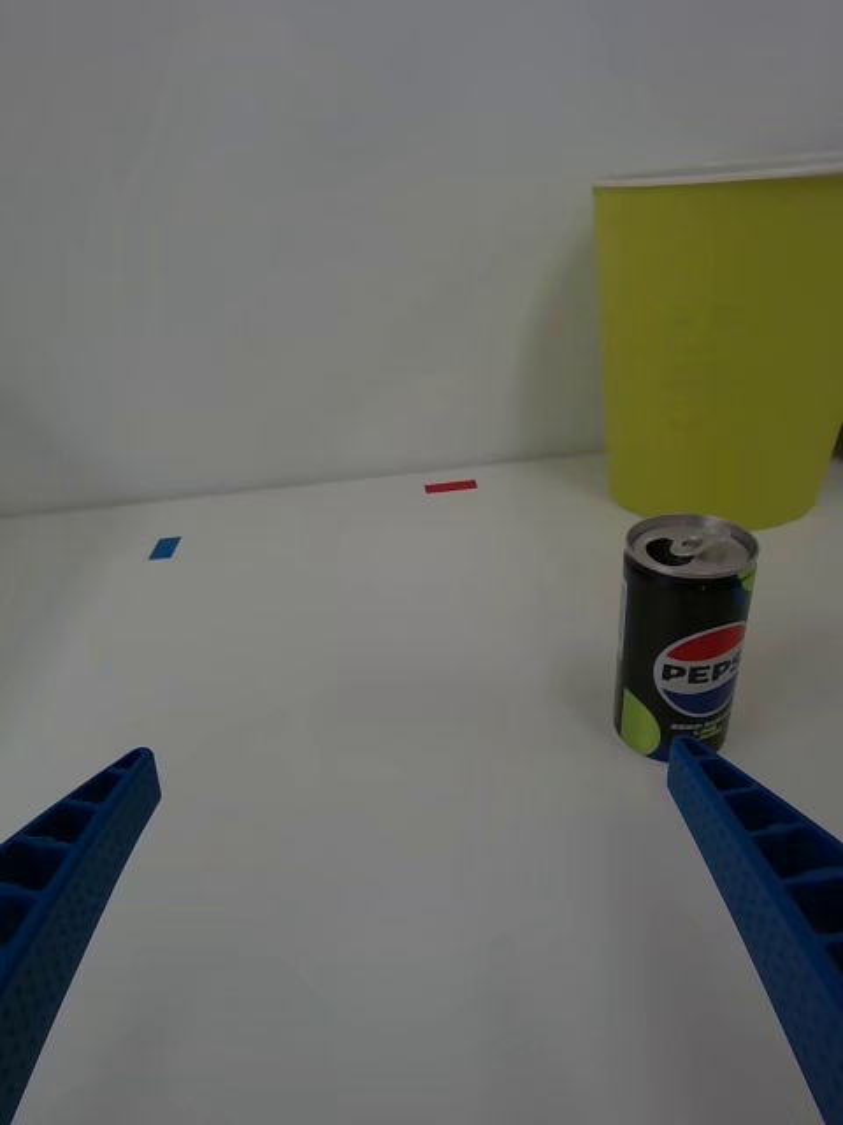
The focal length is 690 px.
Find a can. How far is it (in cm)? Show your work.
Location: (685, 635)
Opposite edges: (622, 634), (741, 642)
Span in pixels = √((741 − 622)² + (642 − 634)²) = 119 px
Physical span ≈ 4.8 cm
Distance = focal length × physical span / span in pixels = 690 × 4.8 / 119 = 27.8 cm
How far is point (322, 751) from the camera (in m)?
0.35
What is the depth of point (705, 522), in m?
0.30
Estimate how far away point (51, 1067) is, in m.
0.22
